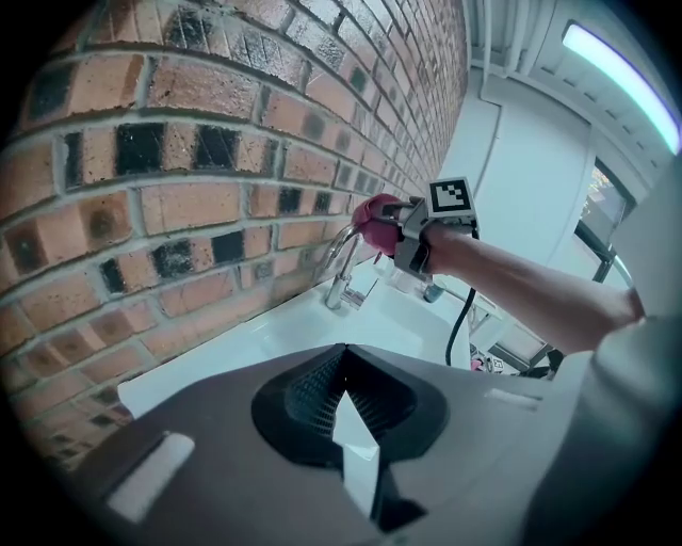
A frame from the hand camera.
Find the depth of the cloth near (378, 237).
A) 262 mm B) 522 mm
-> A
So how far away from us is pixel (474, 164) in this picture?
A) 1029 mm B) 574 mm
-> A
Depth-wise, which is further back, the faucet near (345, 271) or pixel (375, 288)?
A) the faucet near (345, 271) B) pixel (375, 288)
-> B
